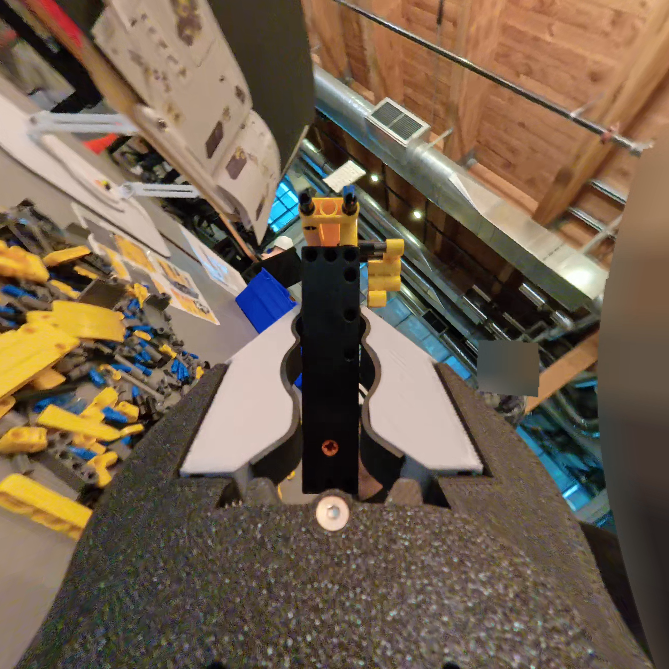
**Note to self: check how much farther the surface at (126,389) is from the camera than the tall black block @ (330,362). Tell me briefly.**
Estimated 87 mm.

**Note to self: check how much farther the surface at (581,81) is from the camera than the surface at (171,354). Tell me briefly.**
Estimated 1833 mm.

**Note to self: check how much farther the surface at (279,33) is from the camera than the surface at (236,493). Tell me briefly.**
Estimated 336 mm.

